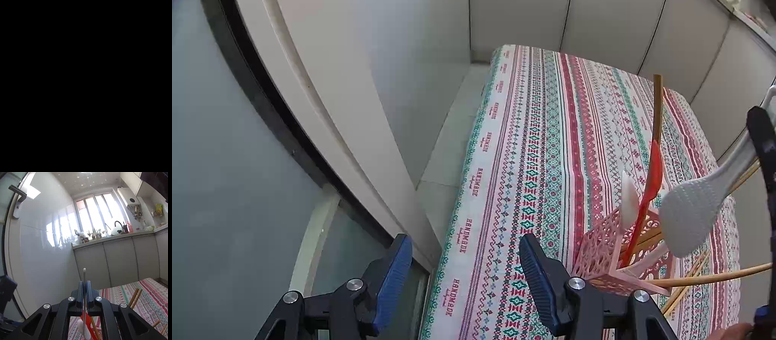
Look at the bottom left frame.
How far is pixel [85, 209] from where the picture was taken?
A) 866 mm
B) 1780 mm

B

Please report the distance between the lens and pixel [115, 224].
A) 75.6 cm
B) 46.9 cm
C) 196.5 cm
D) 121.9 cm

D

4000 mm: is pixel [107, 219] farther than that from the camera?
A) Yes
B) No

B

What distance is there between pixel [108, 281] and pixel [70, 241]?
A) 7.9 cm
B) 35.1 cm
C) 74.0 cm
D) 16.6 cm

C

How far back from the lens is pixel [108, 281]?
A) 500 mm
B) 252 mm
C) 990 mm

C

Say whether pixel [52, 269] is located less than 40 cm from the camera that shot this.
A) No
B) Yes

A

